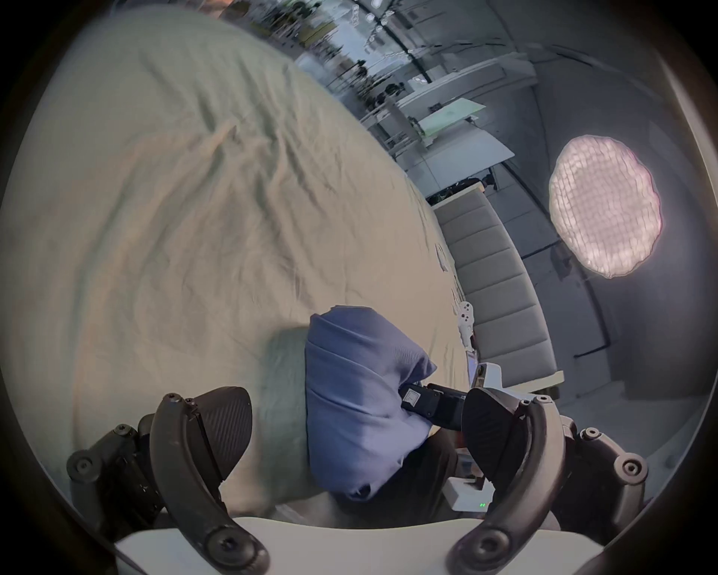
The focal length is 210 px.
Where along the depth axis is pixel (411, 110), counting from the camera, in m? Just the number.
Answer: 4.156
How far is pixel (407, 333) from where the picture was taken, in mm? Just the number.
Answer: 343
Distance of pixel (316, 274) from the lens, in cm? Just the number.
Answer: 21.7
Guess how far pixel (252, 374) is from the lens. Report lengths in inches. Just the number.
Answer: 4.9
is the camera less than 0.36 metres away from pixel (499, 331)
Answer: no
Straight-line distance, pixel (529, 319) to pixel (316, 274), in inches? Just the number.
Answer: 38.2
